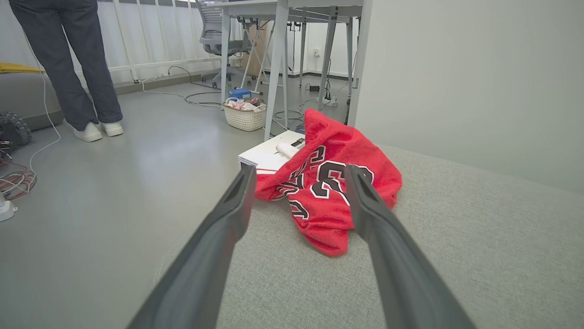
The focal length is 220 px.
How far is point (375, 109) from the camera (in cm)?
75.2
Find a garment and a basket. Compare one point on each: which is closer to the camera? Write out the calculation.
Garment: at (307, 181), depth ≈ 30.5 cm
Basket: at (248, 120), depth ≈ 143.2 cm
Compare the depths: 30.5 < 143.2
Answer: garment
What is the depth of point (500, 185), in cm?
36.6
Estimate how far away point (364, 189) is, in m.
0.087
